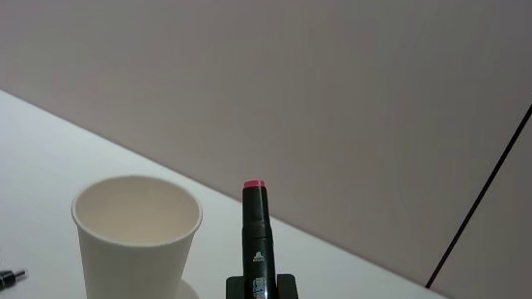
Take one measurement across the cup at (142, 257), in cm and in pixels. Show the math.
True size ≈ 7.4 cm
Edges: (83, 268), (188, 250)
Size in pixels = √((188 − 83)² + (268 − 250)²) = 107 px
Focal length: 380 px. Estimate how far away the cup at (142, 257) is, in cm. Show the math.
Depth = focal length × true size / size in pixels = 380 × 7.4 / 107 = 26.3 cm
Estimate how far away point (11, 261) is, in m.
0.35
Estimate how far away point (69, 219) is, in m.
0.41
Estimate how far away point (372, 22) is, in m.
0.36
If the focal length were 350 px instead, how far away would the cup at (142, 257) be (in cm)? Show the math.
Depth = focal length × true size / size in pixels = 350 × 7.4 / 107 = 24.2 cm
